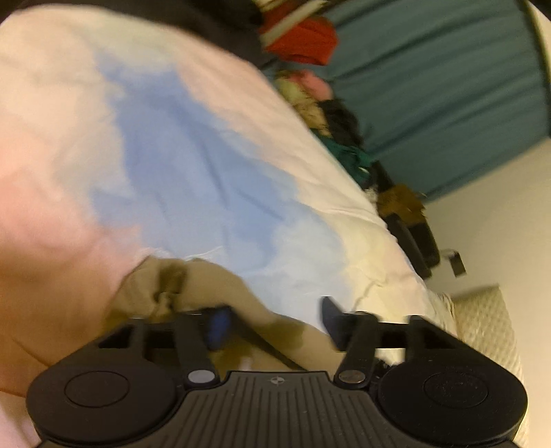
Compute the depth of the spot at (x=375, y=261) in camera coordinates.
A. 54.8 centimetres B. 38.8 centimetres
A
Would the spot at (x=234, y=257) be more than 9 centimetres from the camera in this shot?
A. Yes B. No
A
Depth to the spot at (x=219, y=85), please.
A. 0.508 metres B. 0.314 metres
B
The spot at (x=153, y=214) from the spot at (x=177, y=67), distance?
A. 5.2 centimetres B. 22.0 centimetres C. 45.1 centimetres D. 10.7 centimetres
B
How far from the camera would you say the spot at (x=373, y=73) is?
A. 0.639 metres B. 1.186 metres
B
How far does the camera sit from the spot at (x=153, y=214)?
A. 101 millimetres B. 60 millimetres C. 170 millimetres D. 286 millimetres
C
